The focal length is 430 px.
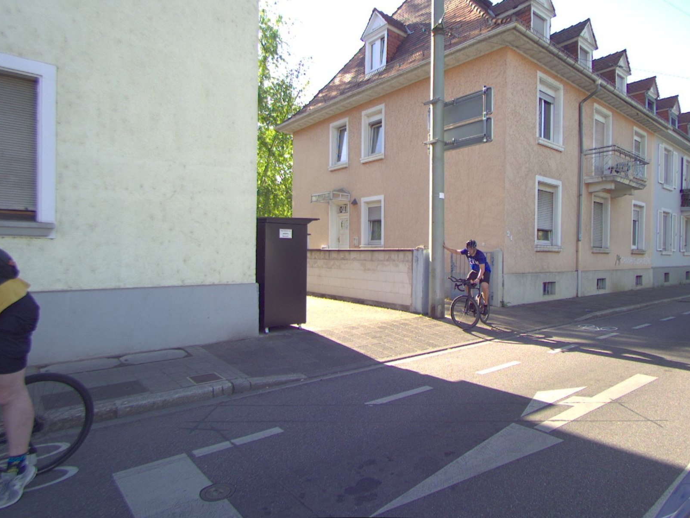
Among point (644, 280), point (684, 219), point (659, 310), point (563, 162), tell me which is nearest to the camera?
point (659, 310)

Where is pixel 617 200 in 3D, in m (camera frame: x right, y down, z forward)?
(10.97, -2.28, 16.78)

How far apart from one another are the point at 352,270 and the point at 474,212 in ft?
13.5

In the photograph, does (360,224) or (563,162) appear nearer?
(563,162)

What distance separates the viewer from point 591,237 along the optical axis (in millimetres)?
15394

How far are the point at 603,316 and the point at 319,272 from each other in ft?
26.0

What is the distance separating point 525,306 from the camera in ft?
38.2

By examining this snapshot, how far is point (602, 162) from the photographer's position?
14.7m

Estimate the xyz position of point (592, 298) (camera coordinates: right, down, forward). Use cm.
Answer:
(812, 125, 1371)

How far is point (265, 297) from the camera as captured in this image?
24.5 feet

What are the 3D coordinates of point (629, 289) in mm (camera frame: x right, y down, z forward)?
(11764, 1206, 17214)

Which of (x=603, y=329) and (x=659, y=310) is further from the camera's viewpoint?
(x=659, y=310)

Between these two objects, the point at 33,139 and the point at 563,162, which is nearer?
the point at 33,139

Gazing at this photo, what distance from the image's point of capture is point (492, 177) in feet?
40.2

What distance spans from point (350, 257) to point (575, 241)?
8239 millimetres

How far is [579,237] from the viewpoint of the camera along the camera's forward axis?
1478 cm

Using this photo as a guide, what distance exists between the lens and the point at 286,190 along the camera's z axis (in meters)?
30.7

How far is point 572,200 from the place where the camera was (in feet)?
47.0

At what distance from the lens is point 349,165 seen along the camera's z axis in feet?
57.5

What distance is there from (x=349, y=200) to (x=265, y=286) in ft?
34.5

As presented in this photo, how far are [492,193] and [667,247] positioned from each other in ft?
48.0

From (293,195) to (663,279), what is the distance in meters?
18.6

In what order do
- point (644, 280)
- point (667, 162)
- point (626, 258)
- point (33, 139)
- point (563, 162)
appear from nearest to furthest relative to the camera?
1. point (33, 139)
2. point (563, 162)
3. point (626, 258)
4. point (644, 280)
5. point (667, 162)
